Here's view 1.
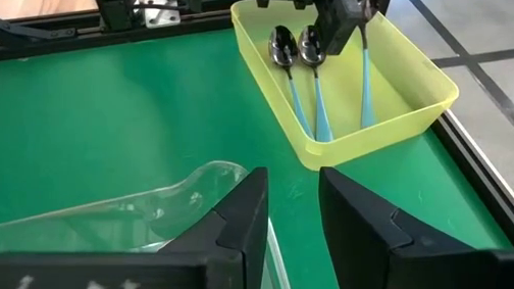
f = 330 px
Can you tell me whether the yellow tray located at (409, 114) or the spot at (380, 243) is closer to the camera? The closer one is the spot at (380, 243).
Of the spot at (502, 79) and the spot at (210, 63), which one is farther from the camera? the spot at (502, 79)
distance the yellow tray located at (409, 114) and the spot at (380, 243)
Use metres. Around 0.306 metres, point to point.
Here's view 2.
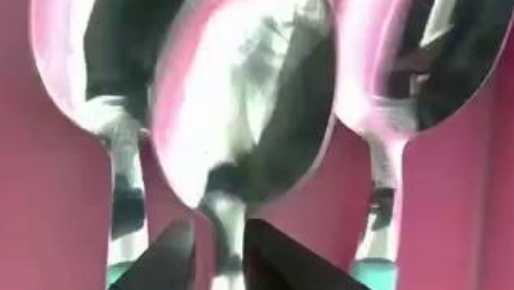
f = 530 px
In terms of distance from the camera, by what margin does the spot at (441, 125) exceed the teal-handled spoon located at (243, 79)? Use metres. Looks like 0.043 metres.
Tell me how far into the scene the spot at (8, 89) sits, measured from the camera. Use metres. About 0.110 metres.
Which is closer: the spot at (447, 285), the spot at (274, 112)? The spot at (274, 112), by the look of it.
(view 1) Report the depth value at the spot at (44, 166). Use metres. Roughly 0.375 metres.
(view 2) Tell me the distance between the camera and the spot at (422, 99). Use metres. About 0.115 metres from the camera.
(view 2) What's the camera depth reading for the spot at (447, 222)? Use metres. That's 0.144 metres.
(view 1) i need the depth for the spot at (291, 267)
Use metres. Maybe 0.309 metres.
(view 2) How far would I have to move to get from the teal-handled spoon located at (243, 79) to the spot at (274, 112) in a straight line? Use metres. I get 0.008 metres.
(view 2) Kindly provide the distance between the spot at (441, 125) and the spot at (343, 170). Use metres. ~0.026 metres
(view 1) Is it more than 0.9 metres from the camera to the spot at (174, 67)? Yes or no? No
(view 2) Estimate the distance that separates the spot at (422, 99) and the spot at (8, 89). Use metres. Looks like 0.089 metres.
